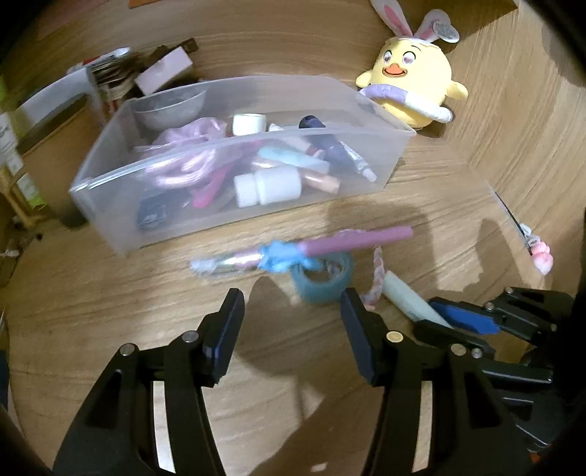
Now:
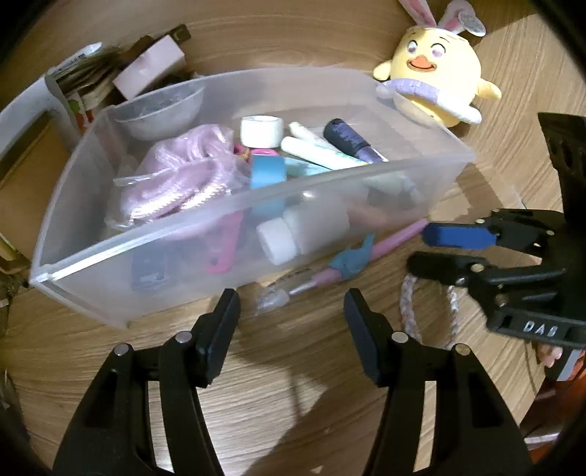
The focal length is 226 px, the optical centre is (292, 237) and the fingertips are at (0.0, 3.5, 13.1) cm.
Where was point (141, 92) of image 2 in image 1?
[157, 90]
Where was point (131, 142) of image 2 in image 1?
[144, 130]
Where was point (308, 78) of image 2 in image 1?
[295, 84]
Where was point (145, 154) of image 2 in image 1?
[155, 138]
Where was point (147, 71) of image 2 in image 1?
[162, 74]
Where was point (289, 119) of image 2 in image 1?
[275, 118]
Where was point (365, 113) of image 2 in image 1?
[345, 117]
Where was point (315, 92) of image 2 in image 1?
[297, 97]
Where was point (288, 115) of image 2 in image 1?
[274, 115]
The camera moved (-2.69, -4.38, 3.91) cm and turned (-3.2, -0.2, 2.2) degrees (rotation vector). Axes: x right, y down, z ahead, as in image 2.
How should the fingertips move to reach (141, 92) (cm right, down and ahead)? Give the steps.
In image 1: (157, 90)
Lens distortion: too large to triangulate
Estimated depth ≈ 15.1 cm
Right of the camera ≈ -15.0 cm
Down from the camera ≈ -14.3 cm
From the fingertips = (right, down, depth) − fingertips = (-15.0, -14.3, 15.1) − (0.0, 3.5, 13.1) = (-15.0, -17.8, 2.0) cm
Between the fingers? no
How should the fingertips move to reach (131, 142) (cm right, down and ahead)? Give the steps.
In image 1: (144, 130)
Lens distortion: too large to triangulate
Estimated depth ≈ 15.8 cm
Right of the camera ≈ -15.2 cm
Down from the camera ≈ -8.9 cm
From the fingertips = (right, down, depth) − fingertips = (-15.2, -8.9, 15.8) − (0.0, 3.5, 13.1) = (-15.2, -12.4, 2.7) cm
Between the fingers? no
